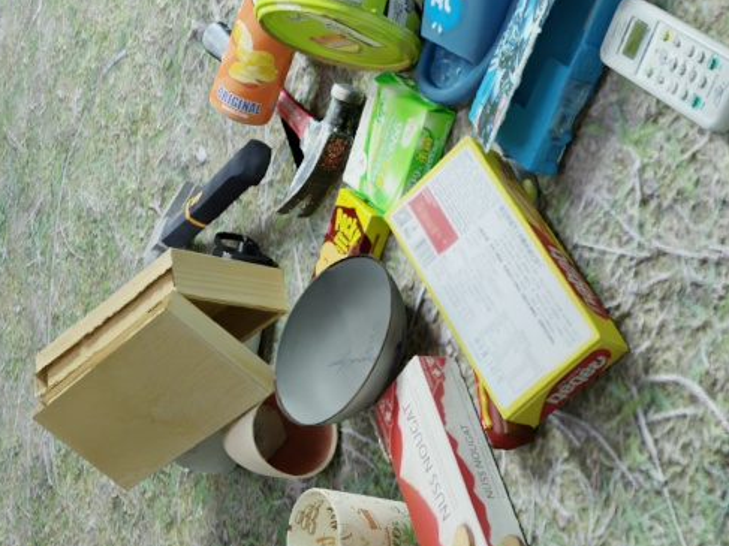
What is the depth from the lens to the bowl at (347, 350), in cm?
114.7
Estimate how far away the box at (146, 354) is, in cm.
126.3
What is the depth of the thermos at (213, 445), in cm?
137.7
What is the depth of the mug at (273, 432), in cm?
125.1
